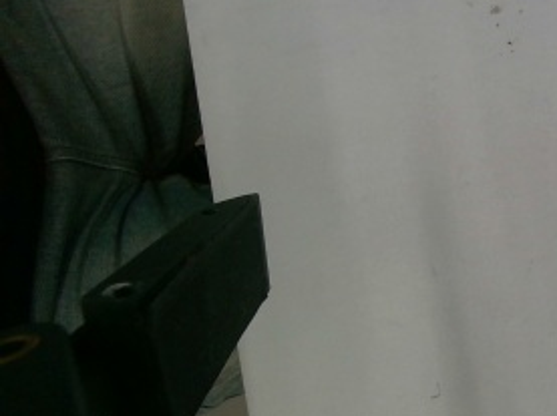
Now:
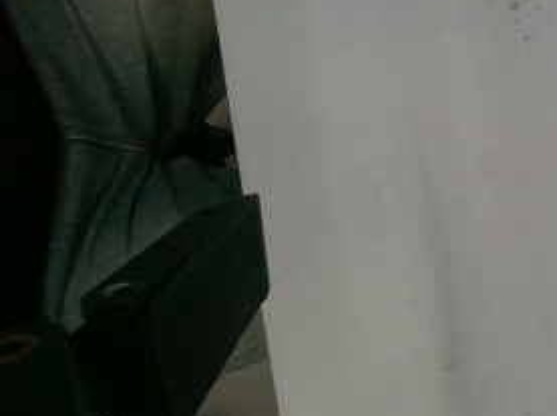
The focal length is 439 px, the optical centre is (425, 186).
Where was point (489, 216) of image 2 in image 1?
[475, 230]
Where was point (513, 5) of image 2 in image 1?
[495, 8]
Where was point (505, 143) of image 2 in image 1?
[491, 153]
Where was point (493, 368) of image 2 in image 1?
[484, 393]
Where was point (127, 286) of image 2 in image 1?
on the gripper
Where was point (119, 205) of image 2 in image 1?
[105, 228]
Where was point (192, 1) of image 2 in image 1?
[177, 19]
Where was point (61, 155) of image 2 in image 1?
[44, 179]
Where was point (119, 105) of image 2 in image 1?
[106, 126]
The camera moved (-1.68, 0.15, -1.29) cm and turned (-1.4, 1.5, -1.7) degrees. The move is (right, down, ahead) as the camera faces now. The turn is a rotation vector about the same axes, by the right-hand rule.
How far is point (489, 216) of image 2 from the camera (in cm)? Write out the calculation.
Match in image 1: (475, 230)
Lens distortion: small
Without the rotation = (475, 230) rotated by (1.4, -1.5, 1.7) degrees = (462, 220)
Shift in x = 462 − 489 = -27 px
Pixels from centre = 462 − 425 = 37 px
Depth = (focal length × move right − pixels from centre × move ahead) / shift = (439 × (-1.68) − 37 × (-1.29)) / (-27) = (-737.52 − (-47.73)) / (-27) = -689.79 / (-27) = 25.5 cm
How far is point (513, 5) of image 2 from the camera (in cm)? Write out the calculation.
Match in image 1: (495, 8)
Lens distortion: small
Without the rotation = (495, 8) rotated by (1.4, -1.5, 1.7) degrees = (489, -2)
Shift in x = 489 − 513 = -24 px
Pixels from centre = 489 − 425 = 64 px
Depth = (focal length × move right − pixels from centre × move ahead) / shift = (439 × (-1.68) − 64 × (-1.29)) / (-24) = (-737.52 − (-82.56)) / (-24) = -654.96 / (-24) = 27.3 cm
